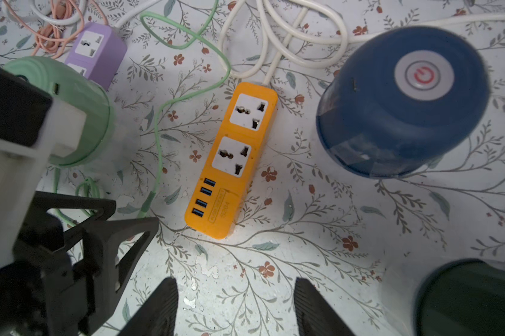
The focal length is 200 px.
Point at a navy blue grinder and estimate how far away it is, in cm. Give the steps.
Location: (402, 102)
Edges: (358, 48), (444, 154)
Span in the image = sqrt((444 - 358)^2 + (154 - 48)^2) = 136 px
Actual span: about 8.1 cm
Depth = focal length * actual span / span in the image = 200 * 8.1 / 136 = 11.9 cm
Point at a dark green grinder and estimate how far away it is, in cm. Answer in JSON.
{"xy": [474, 308], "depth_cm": 11.3}
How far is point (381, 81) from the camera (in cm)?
11.8
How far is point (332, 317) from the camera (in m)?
0.070
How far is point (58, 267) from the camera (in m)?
0.113
